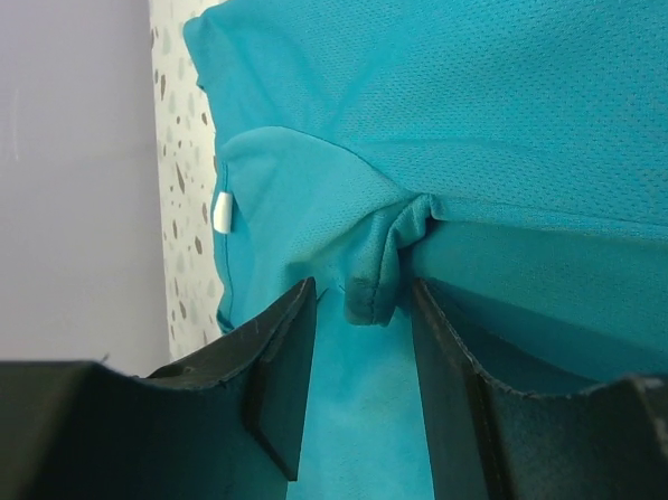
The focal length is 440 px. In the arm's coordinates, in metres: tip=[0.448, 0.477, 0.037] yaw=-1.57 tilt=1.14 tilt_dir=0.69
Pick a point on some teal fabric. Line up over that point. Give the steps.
Teal fabric: at (488, 130)
Going straight down, the gripper lands at: (362, 291)
Offset right in the image ≈ 0.043 m
Offset up in the image ≈ 0.050 m
Image right, in the arm's axes = (cos(yaw), sin(yaw)) = (cos(-1.57), sin(-1.57)) = (0.001, -1.000)
Image up, in the arm's axes = (-sin(yaw), cos(yaw)) = (1.000, 0.001)
Move = offset right × image right + offset up × image up = 0.043 × (0.001, -1.000) + 0.050 × (1.000, 0.001) = (0.050, -0.043) m
Goal = tip + move = (0.448, 0.477) + (0.050, -0.043) = (0.498, 0.434) m
Distance to move = √(0.050² + (-0.043)²) = 0.066 m
Lined up before moving (within 0.02 m)? 0.066 ≥ 0.02, so no
